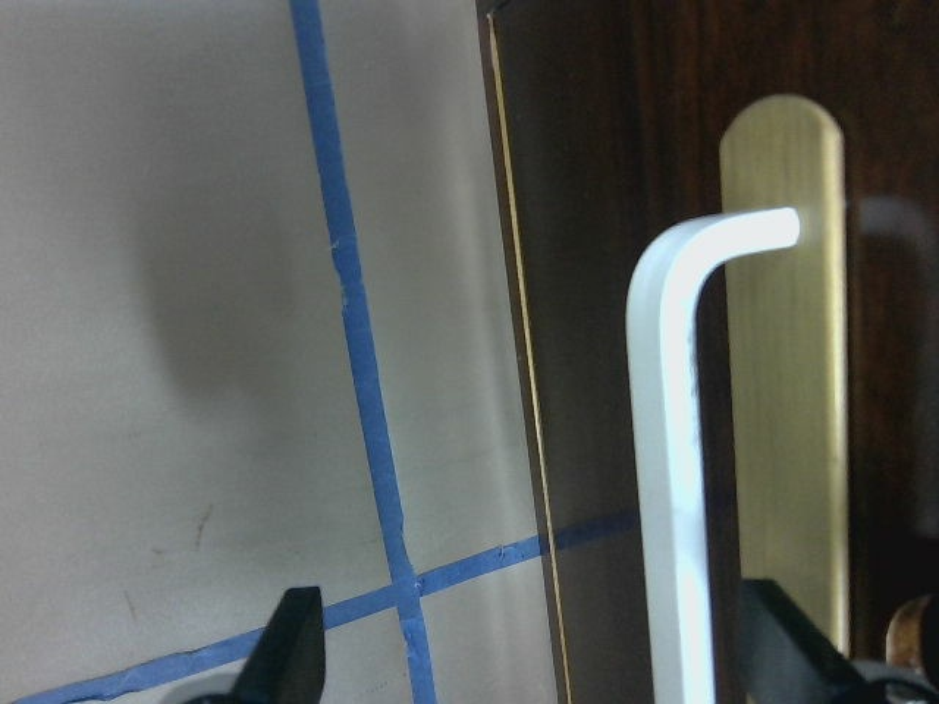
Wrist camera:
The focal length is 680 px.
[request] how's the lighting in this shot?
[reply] a bit dim, with soft shadows
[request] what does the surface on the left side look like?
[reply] it's a plain greyish-white surface with blue strips crossing it.
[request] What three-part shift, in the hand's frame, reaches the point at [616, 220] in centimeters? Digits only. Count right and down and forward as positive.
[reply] 3, -9, 5
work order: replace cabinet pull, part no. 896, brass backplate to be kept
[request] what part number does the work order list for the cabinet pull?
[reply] the work order lists part no. 896.
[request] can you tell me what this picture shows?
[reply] a close view of a white bent handle in front of a gold-coloured plate on dark brown wood, next to a pale surface marked with blue lines, with dark gripper fingers at the bottom.
